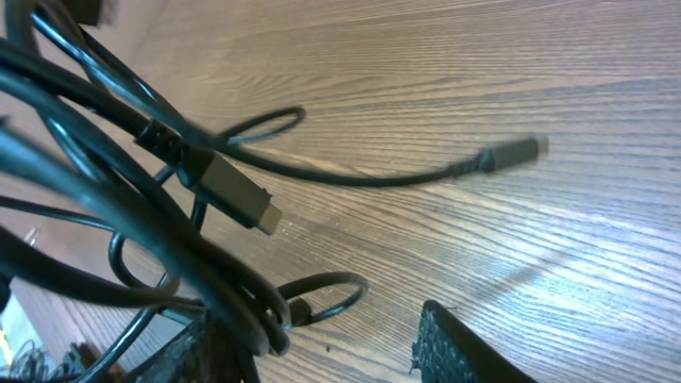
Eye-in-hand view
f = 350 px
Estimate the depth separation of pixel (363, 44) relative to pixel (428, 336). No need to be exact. 15 in.
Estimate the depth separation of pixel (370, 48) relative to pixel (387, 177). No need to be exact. 3 in.
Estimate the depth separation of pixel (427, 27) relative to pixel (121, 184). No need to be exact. 13 in.
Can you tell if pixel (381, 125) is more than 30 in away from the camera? no
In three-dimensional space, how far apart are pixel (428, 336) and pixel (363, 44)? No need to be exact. I get 17 in.
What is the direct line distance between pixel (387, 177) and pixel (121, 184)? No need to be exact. The distance is about 12 in.
